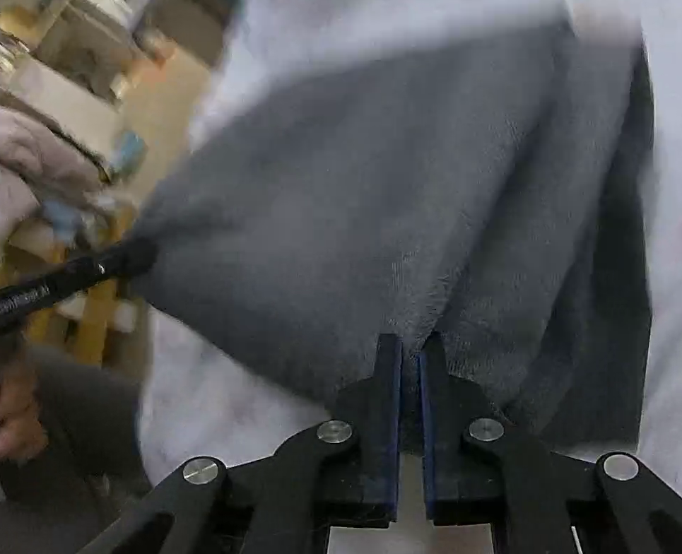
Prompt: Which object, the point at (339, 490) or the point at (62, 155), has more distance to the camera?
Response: The point at (62, 155).

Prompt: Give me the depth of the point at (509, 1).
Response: About 283 mm.

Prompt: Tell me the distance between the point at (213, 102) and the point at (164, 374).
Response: About 334 mm.

